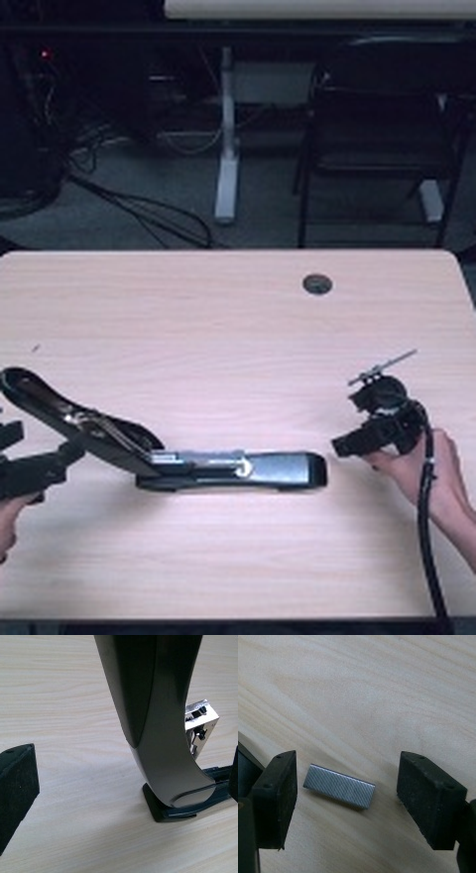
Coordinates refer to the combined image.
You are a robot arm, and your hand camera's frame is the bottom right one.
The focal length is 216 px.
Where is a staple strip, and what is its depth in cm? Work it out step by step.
Location: (340, 786)
Opposite edges: (307, 775), (371, 797)
Size in pixels = √((371 − 307)² + (797 − 775)²) = 68 px
Physical size ≈ 3.3 cm
Depth = focal length × physical size ÷ size in pixels = 216 × 3.3 ÷ 68 = 10.5 cm
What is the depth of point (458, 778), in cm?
10.8
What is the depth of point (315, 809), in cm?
11.5
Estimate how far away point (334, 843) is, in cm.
11.2
